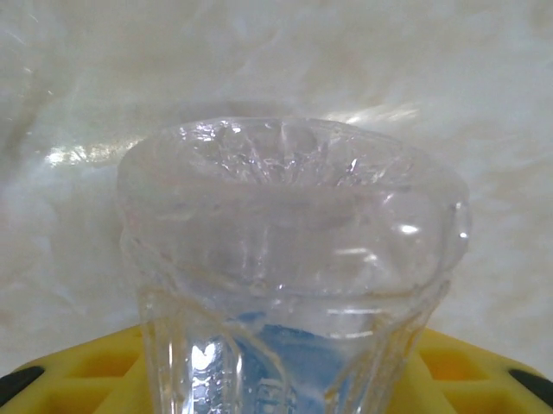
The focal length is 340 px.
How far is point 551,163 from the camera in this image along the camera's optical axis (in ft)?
0.570

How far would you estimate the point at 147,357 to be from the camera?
2.66 inches

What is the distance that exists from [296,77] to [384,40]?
0.040 m

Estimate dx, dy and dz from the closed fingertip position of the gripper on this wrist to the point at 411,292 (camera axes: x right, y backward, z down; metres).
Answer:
(0.082, -0.105, 0.015)

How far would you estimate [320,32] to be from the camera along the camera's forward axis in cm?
13.2

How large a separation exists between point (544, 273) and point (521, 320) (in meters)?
0.032

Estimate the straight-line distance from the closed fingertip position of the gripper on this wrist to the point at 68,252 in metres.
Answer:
0.095

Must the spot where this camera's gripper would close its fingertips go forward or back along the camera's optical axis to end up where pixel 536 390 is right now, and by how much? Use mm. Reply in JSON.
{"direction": "back", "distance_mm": 36}

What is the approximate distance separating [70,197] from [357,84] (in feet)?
0.406

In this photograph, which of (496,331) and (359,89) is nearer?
(359,89)

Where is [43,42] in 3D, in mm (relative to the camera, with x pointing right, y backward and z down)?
(-77, -115, -57)

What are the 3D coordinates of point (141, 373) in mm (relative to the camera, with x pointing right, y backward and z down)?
(-24, -62, 30)

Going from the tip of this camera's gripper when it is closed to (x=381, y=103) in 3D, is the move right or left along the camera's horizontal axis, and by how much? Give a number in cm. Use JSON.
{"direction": "right", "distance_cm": 4.7}

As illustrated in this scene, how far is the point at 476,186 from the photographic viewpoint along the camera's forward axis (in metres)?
0.169

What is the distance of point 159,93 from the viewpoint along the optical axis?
12.7 cm

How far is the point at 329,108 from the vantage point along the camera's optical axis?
5.57 inches

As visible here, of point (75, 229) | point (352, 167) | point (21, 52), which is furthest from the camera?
point (352, 167)

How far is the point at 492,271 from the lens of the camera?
0.187m

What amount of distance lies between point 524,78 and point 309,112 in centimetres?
10.5

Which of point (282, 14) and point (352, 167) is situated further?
point (352, 167)

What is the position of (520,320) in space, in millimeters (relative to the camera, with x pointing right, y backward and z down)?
(152, -204, 67)

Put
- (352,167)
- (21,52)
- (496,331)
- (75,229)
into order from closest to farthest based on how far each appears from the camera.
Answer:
1. (21,52)
2. (75,229)
3. (352,167)
4. (496,331)

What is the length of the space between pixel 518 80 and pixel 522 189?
0.055m

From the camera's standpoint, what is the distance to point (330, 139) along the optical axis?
0.535 ft

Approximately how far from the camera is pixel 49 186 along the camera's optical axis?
0.421 feet

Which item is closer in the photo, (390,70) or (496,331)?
(390,70)

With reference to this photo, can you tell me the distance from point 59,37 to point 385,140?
134 millimetres
